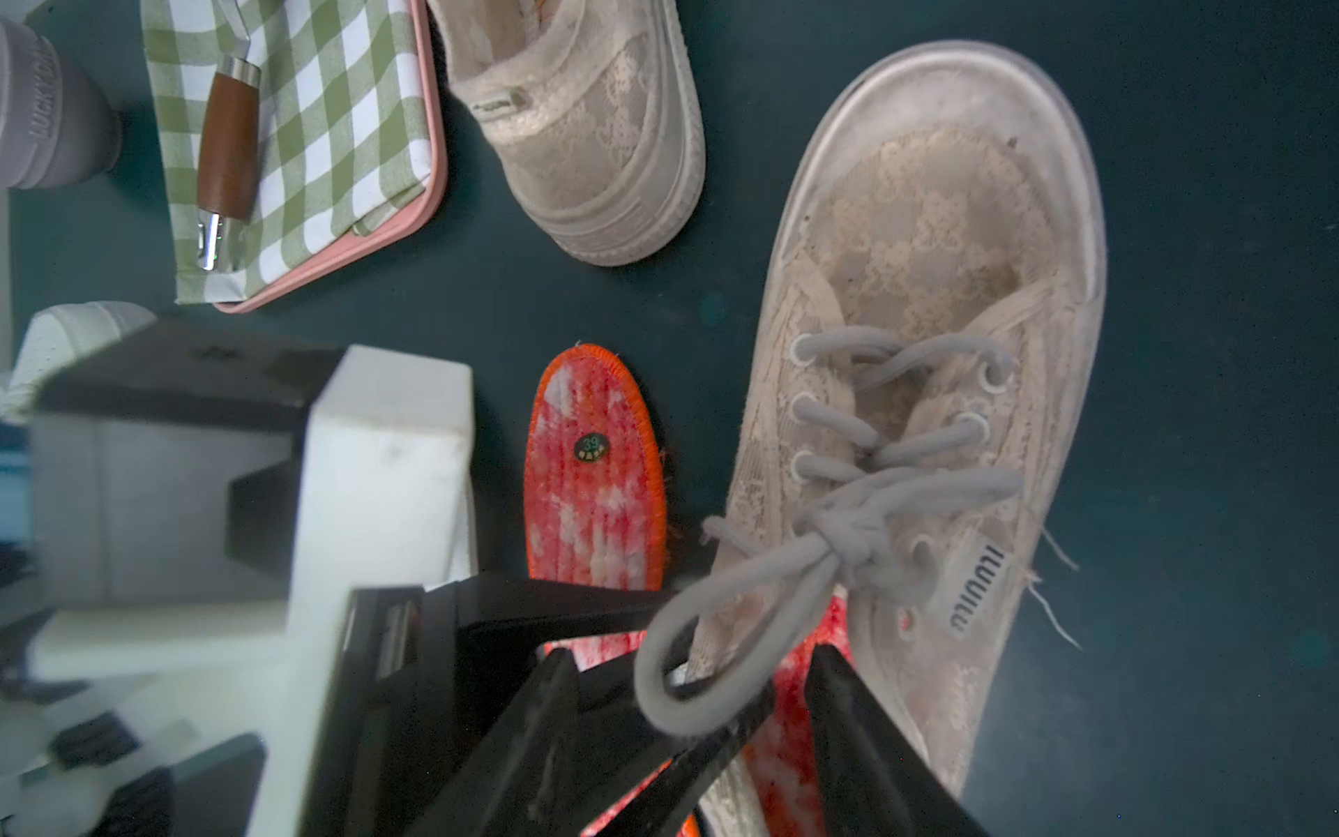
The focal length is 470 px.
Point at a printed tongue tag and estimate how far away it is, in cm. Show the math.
Position in the image: (973, 579)
Edges: (943, 627), (996, 544)
Apparent span = √((996 - 943)² + (627 - 544)²) = 98 px
True span ≈ 2.4 cm
Depth = focal length · true span / apparent span = 470 · 2.4 / 98 = 11.5 cm
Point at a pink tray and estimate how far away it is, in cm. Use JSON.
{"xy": [351, 245], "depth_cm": 27.1}
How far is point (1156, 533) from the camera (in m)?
0.148
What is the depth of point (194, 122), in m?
0.320
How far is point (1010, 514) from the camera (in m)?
0.122
